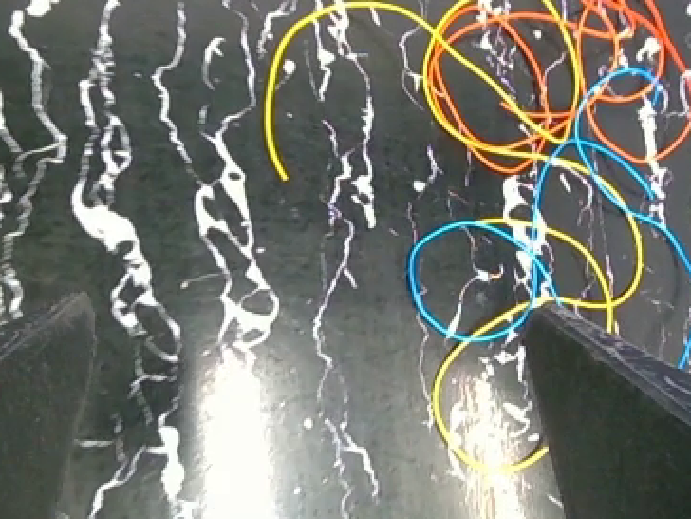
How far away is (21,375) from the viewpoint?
0.109 metres

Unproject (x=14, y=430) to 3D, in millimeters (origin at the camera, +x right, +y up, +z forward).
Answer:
(-48, -25, 106)

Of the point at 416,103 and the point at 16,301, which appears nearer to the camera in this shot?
the point at 16,301

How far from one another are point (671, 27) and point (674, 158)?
8.8 cm

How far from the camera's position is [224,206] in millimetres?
350

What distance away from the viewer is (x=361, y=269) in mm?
368

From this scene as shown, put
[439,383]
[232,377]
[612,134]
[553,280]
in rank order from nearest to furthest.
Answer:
[232,377], [439,383], [553,280], [612,134]

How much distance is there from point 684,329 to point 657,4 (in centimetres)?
20.4

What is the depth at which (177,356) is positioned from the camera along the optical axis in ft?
1.088

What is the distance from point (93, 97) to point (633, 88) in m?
0.312

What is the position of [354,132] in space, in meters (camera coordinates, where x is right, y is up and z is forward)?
(0.004, 0.065, 0.379)

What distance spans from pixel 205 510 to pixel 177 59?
209mm

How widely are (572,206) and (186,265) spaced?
217mm

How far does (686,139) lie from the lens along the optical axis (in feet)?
1.489

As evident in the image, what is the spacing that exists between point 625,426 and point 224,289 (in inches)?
10.01

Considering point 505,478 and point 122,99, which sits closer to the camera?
point 122,99

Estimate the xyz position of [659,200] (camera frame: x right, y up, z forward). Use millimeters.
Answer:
(185, 35, 439)

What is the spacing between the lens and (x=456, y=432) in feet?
1.219

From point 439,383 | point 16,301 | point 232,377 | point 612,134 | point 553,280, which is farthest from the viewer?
point 612,134

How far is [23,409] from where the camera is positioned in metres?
0.110

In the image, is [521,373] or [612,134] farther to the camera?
[612,134]

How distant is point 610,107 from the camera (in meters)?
0.438

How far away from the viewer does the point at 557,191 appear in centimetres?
41.5
